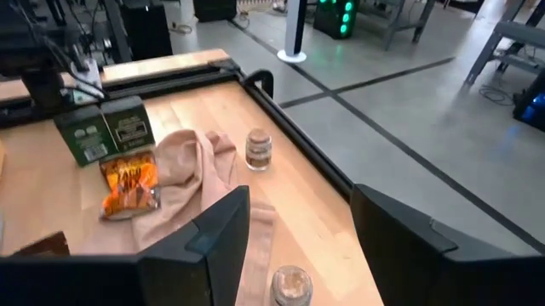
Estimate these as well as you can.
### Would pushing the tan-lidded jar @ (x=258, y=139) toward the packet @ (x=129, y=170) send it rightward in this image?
no

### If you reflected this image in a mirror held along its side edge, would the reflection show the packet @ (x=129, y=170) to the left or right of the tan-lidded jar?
right

